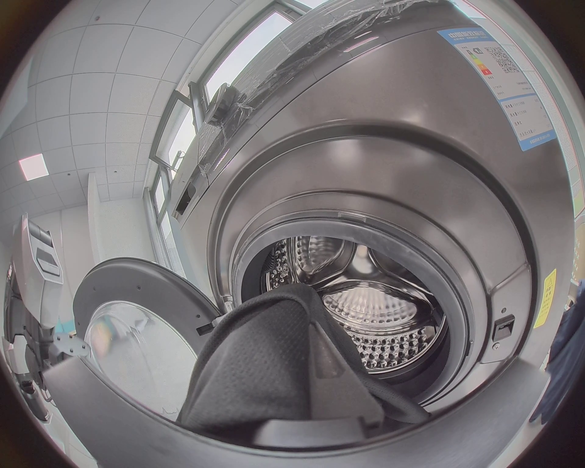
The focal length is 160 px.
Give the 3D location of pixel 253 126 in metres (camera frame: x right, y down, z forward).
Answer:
(-0.041, -0.111, 0.143)

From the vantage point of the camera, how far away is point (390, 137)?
0.09 m

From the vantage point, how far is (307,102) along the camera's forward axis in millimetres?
109

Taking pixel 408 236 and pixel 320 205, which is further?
pixel 320 205

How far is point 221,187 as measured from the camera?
0.20m

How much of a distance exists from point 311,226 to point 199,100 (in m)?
2.24

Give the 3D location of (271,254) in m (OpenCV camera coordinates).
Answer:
(-0.033, 0.032, 0.251)

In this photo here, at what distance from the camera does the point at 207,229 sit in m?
0.25

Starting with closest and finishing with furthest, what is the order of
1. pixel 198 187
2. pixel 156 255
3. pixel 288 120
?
1. pixel 288 120
2. pixel 198 187
3. pixel 156 255

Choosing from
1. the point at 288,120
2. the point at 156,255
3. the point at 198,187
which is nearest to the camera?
the point at 288,120

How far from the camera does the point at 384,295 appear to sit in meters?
0.38

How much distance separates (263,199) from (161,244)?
12.014 feet

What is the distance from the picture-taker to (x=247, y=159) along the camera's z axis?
0.16m

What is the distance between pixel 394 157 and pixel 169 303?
0.36 m

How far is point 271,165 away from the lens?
0.15 m

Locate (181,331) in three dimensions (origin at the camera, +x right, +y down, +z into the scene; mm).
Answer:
(-203, 177, 221)

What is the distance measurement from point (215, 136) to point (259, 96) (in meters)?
0.08

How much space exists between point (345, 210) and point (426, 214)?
0.201ft

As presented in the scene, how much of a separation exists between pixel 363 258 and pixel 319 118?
362 mm

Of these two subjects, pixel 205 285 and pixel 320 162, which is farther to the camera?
pixel 205 285

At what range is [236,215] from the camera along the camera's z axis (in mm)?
204

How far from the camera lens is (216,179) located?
197 mm

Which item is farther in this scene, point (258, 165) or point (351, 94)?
point (258, 165)
